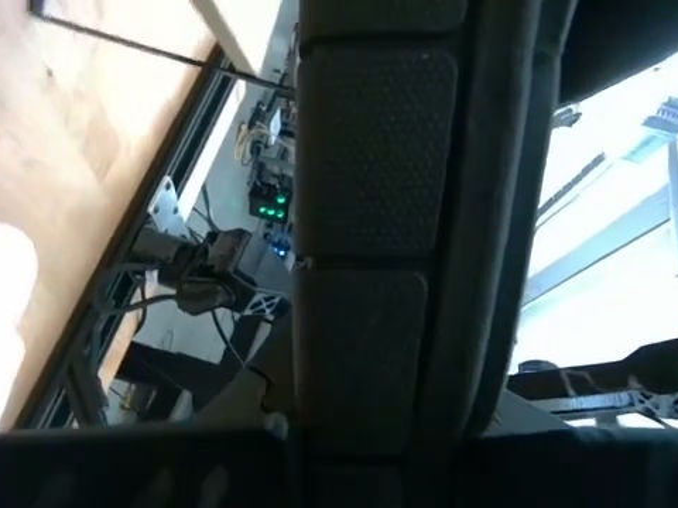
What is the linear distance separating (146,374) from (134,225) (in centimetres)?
38.0

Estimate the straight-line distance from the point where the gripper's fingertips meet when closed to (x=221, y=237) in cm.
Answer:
40.9

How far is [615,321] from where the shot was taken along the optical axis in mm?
2921

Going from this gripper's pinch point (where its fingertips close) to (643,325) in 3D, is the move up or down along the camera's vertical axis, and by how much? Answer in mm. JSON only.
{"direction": "down", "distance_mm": 397}

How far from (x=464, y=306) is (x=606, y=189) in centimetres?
392.8

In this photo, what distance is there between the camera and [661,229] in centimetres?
289.3

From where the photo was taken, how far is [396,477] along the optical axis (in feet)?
0.22

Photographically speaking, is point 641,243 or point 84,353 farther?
point 641,243

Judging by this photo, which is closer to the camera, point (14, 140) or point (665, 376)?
point (14, 140)

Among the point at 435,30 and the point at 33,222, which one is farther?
the point at 33,222

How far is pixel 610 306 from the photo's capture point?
2987 millimetres

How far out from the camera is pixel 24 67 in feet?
0.92

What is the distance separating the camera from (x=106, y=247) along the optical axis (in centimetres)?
45.6

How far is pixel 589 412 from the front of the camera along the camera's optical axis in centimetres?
49.7

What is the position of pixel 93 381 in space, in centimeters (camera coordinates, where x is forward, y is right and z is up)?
(40.7, -22.6, -11.8)

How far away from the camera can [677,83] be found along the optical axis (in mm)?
2941

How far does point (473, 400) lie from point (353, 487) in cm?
2.2

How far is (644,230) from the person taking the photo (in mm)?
2996

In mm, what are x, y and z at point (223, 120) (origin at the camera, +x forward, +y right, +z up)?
(702, -180, 208)

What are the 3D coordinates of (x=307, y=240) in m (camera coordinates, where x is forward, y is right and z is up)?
(0.060, -0.004, 0.002)

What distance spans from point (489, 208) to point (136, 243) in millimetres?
478

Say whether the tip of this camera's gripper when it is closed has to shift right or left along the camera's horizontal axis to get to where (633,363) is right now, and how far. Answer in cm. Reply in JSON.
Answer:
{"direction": "right", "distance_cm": 29.6}

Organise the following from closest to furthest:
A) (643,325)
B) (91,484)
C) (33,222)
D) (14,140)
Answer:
(91,484) → (14,140) → (33,222) → (643,325)

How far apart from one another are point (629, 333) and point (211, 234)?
3.00 m

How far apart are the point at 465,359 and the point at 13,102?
1.089 feet

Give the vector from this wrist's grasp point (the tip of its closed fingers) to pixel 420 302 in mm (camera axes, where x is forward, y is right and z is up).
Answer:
(-49, 7, 14)

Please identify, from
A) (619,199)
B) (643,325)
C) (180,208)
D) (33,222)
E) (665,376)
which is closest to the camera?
(33,222)
